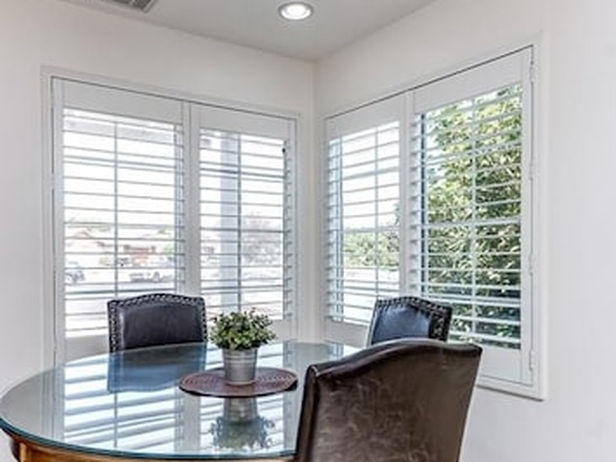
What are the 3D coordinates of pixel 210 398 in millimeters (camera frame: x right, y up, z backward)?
(-311, -536, -1703)

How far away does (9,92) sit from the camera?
2.90 metres

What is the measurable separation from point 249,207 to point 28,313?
151 centimetres

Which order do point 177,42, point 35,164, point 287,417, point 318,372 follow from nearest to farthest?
point 318,372
point 287,417
point 35,164
point 177,42

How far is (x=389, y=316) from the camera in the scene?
2.56 m

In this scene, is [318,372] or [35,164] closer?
[318,372]

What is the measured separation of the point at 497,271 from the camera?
2.64m

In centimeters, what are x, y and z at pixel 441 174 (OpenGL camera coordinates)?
(73, 30, -298)

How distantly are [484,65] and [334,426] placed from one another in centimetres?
223

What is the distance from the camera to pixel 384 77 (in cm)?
343

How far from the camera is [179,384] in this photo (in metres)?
1.87

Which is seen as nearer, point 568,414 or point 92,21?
point 568,414

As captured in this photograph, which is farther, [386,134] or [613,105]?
[386,134]

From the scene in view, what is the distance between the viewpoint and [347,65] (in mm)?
3760

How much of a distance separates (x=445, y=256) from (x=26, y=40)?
2.53 meters

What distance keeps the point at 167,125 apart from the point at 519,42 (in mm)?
2038

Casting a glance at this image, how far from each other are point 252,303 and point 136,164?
46.9 inches

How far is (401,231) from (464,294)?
59 centimetres

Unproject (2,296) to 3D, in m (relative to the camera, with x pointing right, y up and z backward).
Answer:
(-1.60, -0.34, -2.81)

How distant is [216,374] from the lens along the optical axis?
2.01 meters

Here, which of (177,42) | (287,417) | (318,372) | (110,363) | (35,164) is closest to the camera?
(318,372)

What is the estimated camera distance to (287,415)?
1.51 m

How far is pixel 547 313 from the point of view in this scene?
95.6 inches
